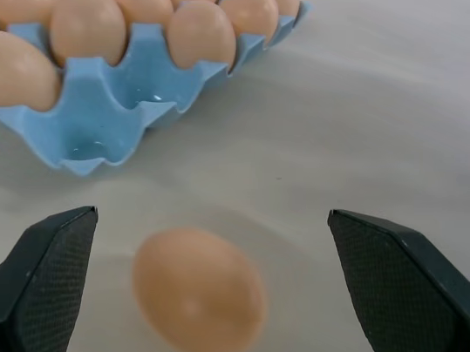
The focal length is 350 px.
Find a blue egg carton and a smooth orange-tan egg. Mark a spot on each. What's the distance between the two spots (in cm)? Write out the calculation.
Blue egg carton: at (105, 111), depth ≈ 17.3 cm
Smooth orange-tan egg: at (200, 34), depth ≈ 18.1 cm
Offset across the image ≈ 6.4 cm
Depth offset = 18.1 - 17.3 = 0.8 cm
Total distance = sqrt(offset across the image^2 + depth offset^2) = sqrt(6.4^2 + 0.8^2) = 6.4 cm
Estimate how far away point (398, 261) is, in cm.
7.0
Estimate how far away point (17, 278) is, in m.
0.062
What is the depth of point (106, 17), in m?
0.179
